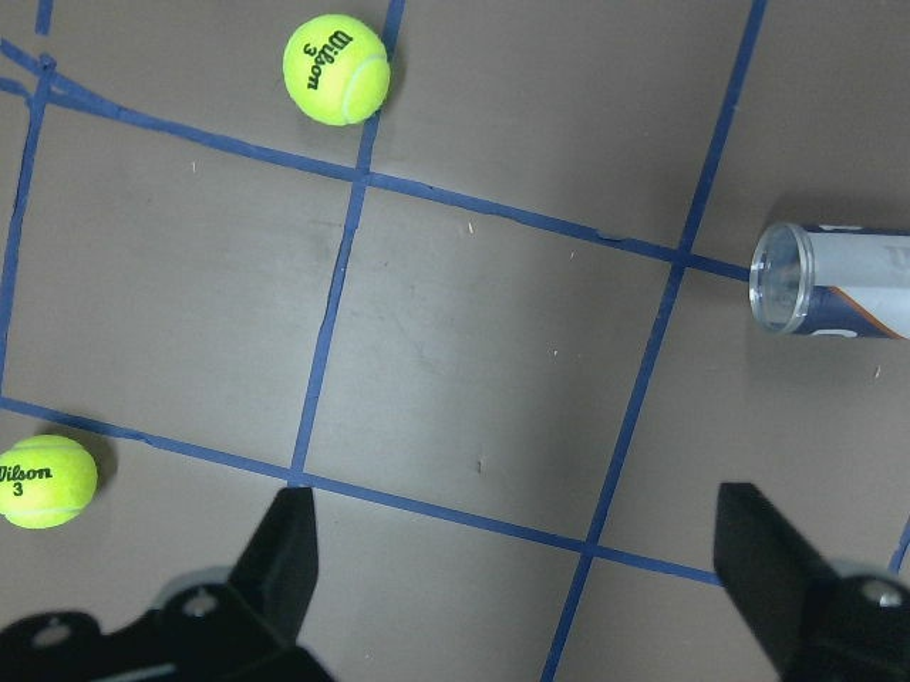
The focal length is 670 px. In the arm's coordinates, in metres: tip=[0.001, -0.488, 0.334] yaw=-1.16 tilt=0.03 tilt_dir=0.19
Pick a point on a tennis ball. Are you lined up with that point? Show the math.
Tennis ball: at (336, 60)
Where the gripper would land: (489, 312)
Error right in the image ≈ -0.090 m
Error up in the image ≈ 0.162 m
Image right, in the arm's axes = (cos(yaw), sin(yaw)) = (cos(-1.16), sin(-1.16)) = (0.399, -0.917)
Image up, in the arm's axes = (-sin(yaw), cos(yaw)) = (0.917, 0.399)
Move = error right × image right + error up × image up = -0.090 × (0.399, -0.917) + 0.162 × (0.917, 0.399) = (0.113, 0.147) m
Target = tip + move = (0.001, -0.488) + (0.113, 0.147) = (0.114, -0.341) m
Length of the move = √(0.113² + 0.147²) = 0.185 m
Lined up (within 0.02 m)? 0.185 ≥ 0.02, so no
